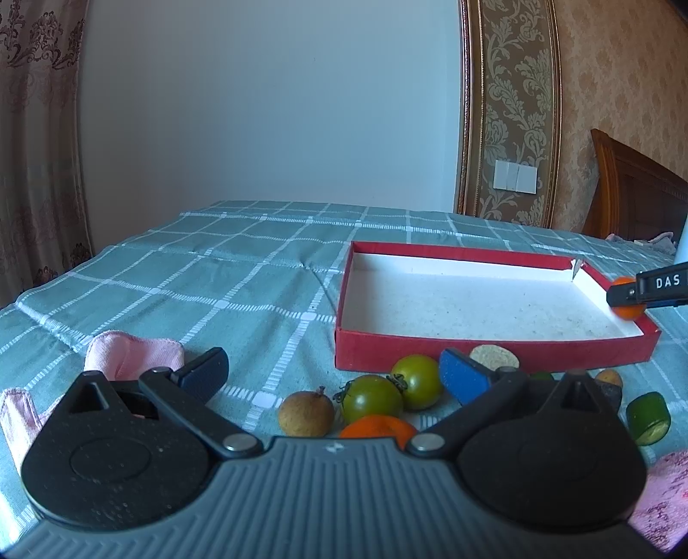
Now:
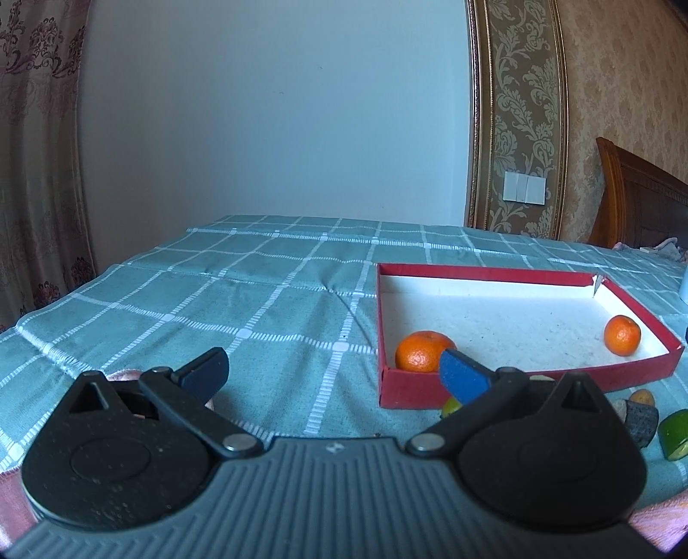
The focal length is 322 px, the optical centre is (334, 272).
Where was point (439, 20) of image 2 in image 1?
[431, 11]
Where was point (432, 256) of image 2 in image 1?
[412, 239]
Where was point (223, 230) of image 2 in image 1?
[214, 214]
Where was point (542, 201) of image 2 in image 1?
[533, 190]
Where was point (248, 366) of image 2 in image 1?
[221, 331]
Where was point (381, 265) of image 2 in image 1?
[355, 243]
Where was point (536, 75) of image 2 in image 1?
[529, 66]
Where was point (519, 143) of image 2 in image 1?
[510, 133]
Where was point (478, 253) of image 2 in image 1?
[460, 237]
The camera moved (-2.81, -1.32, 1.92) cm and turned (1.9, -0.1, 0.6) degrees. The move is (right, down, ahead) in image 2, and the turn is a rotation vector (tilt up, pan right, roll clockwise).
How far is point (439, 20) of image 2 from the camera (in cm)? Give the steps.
Same point in image 1: (431, 11)
Lens distortion: too large to triangulate
Depth by eye ≈ 69.8 cm
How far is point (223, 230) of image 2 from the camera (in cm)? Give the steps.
Same point in image 1: (214, 214)
Lens distortion: too large to triangulate
Depth by eye ≈ 61.9 cm
